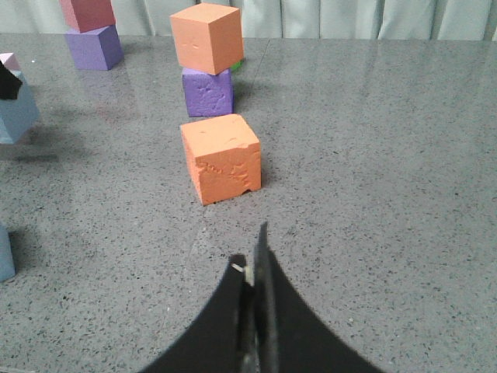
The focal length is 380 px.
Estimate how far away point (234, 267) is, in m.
0.10
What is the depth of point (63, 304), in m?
0.30
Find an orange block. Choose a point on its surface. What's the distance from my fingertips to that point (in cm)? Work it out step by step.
Where the fingertips would meet: pixel (255, 282), depth ≈ 11.7 cm
Orange block: pixel (221, 145), depth ≈ 34.8 cm
Forward = object depth - fingertip depth = 34.8 - 11.7 = 23.1 cm
Right of the fingertips ≈ -2.5 cm
Down from the fingertips ≈ -6.1 cm
Distance = √(forward² + right² + down²) = √(23.1² + (-2.5)² + (-6.1)²) = 24.0 cm
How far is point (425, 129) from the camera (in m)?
0.46
